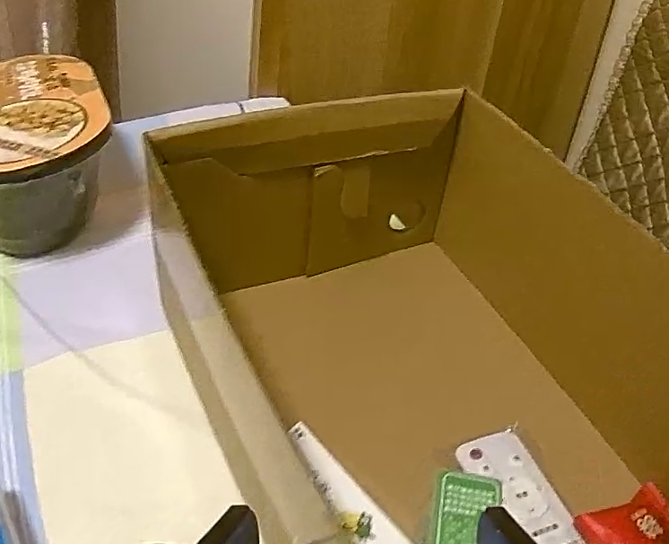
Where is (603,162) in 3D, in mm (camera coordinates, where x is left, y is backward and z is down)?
(-345, -812, -148)

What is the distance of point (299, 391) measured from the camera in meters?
0.387

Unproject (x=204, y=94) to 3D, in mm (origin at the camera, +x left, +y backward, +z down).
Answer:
(168, -835, -231)

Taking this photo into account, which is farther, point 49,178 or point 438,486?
point 49,178

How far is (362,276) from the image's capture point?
1.549 feet

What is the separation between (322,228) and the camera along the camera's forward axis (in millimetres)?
444

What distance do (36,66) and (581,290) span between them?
1.517 ft

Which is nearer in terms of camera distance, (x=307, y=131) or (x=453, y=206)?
(x=307, y=131)

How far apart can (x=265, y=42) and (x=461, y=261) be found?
12.68 inches

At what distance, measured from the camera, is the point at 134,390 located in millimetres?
377

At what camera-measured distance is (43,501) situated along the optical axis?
1.028 feet

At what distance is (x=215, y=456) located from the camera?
34.8 centimetres

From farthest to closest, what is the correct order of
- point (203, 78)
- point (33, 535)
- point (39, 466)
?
point (203, 78) → point (39, 466) → point (33, 535)

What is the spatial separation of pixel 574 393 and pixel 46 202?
0.368 metres

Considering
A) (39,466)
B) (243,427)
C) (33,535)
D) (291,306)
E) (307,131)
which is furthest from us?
(291,306)

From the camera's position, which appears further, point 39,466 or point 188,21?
point 188,21

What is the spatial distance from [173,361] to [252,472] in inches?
5.53

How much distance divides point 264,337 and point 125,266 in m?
0.122

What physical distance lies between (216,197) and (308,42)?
33.9cm

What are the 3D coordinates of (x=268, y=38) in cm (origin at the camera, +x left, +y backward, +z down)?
(6.7, -64.5, -23.6)

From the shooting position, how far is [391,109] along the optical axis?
0.407 m

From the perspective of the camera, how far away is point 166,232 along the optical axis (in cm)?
33.0

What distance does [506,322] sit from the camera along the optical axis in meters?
0.446
